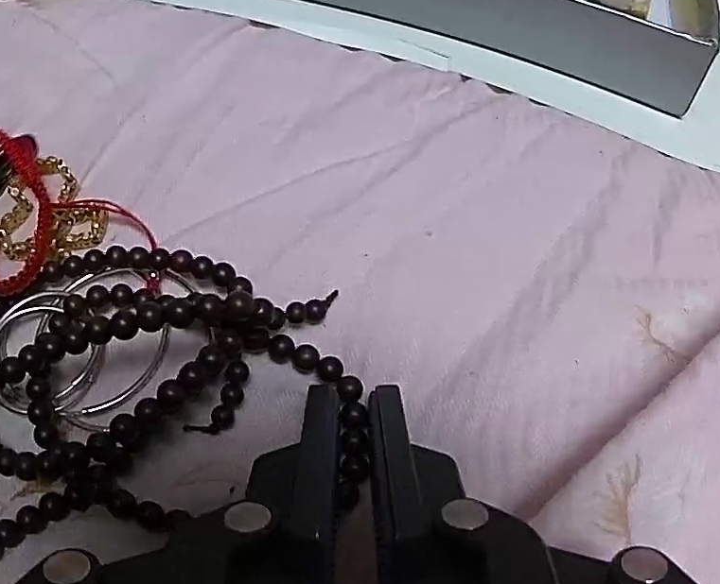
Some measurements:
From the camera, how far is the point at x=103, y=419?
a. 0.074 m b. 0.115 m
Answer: b.
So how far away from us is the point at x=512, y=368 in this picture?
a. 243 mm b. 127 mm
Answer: b.
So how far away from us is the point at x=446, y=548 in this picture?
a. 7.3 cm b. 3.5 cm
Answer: a.
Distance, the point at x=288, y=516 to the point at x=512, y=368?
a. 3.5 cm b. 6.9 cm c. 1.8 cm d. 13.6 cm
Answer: b.
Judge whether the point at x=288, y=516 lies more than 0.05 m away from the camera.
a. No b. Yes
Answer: b.
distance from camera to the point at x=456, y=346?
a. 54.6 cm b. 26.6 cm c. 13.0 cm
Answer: c.
